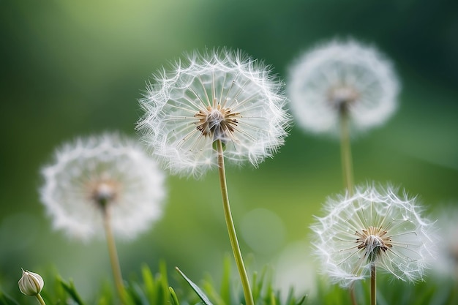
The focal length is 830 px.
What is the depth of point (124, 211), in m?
0.33
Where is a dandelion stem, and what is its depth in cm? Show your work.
Pixel: (346, 152)
Opposite edges: (342, 110), (350, 194)
Span in the image = √((350 - 342)² + (194 - 110)²) = 84 px
Actual span ≈ 3.1 cm
Distance from the camera = focal length · actual span / span in the image = 830 · 3.1 / 84 = 30.6 cm
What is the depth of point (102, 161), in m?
0.32
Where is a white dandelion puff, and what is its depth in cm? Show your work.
Pixel: (214, 112)
Opposite edges: (137, 125), (285, 100)
Span in the image = √((285 - 137)² + (125 - 100)²) = 150 px
Actual span ≈ 4.8 cm
Distance from the camera = focal length · actual span / span in the image = 830 · 4.8 / 150 = 26.6 cm
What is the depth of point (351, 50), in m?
0.34
